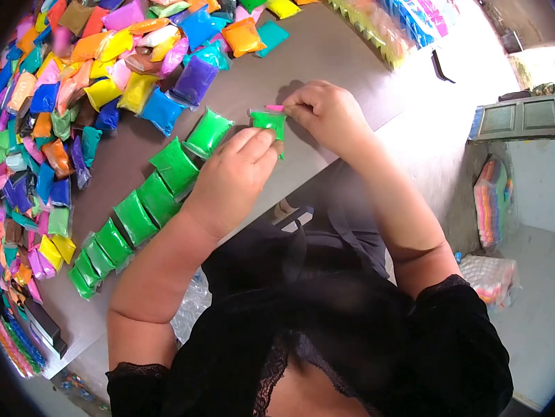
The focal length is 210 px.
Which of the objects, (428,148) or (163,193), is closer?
(163,193)

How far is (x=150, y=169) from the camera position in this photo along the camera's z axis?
0.845ft

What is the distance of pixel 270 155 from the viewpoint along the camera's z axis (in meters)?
0.237

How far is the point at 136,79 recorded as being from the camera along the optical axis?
0.701 feet

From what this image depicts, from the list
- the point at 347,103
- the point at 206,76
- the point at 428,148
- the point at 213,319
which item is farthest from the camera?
the point at 428,148

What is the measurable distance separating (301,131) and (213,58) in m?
0.173

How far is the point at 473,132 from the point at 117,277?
7.147ft

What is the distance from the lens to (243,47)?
23.1cm

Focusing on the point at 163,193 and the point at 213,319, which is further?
the point at 213,319

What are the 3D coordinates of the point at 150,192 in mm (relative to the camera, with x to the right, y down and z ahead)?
(-176, -21, 257)

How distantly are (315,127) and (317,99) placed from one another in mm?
35

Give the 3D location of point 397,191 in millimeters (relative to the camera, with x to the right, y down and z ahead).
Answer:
(148, -20, 233)

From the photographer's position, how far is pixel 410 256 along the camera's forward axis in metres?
0.261

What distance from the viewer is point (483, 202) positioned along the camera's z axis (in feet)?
3.891

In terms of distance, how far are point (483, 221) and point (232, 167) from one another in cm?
218.3

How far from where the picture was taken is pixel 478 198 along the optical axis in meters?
1.230

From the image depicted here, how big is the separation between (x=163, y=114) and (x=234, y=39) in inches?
5.71

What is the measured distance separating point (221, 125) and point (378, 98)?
10.92 inches

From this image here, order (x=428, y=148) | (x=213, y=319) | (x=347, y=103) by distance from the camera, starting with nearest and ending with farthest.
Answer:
(x=347, y=103) → (x=213, y=319) → (x=428, y=148)

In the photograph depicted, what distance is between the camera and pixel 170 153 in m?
0.253

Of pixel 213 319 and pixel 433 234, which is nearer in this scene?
pixel 433 234

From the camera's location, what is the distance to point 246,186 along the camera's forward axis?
0.708ft

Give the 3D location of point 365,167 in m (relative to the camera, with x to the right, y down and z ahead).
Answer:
(0.105, -0.049, 0.237)
